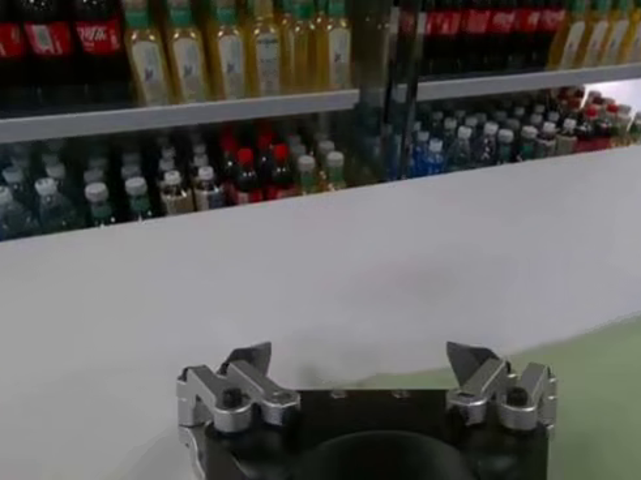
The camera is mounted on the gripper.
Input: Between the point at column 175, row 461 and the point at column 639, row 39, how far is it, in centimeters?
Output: 141.7 centimetres
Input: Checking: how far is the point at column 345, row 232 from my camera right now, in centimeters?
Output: 35.0 centimetres
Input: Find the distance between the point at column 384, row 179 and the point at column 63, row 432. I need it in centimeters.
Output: 80.4 centimetres
